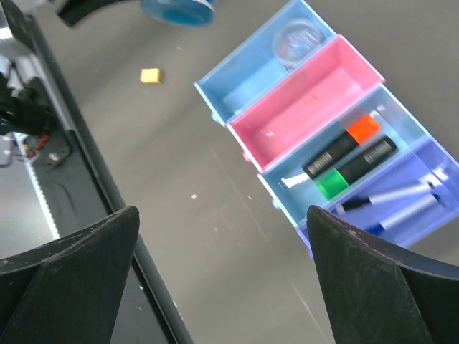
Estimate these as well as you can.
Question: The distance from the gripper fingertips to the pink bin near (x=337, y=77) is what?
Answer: 31.2 centimetres.

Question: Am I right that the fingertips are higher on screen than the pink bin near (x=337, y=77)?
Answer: No.

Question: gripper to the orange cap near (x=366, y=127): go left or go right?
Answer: Right.

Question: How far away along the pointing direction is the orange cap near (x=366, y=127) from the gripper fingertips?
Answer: 18.8 centimetres.

